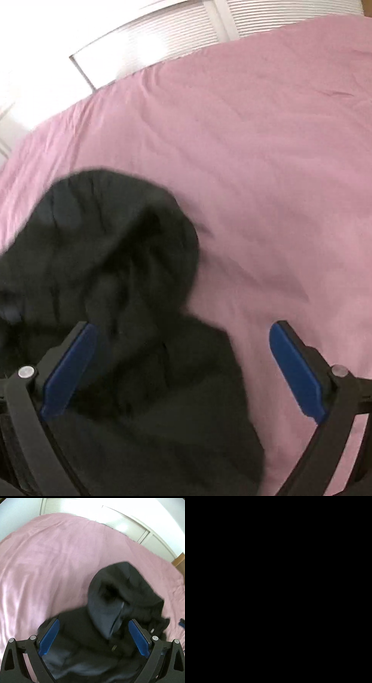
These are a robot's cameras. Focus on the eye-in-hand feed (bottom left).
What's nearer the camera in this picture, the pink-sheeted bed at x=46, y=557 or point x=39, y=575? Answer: Point x=39, y=575 is closer to the camera.
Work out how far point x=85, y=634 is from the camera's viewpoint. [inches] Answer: Roughly 7.1 in.
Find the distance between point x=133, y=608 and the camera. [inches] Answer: 9.7 in from the camera.
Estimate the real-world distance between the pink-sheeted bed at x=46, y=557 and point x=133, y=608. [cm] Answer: Best guess: 34.4 cm.
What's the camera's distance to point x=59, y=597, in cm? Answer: Roughly 23.6 cm from the viewpoint.
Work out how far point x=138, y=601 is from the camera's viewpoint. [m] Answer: Close to 0.277 m.
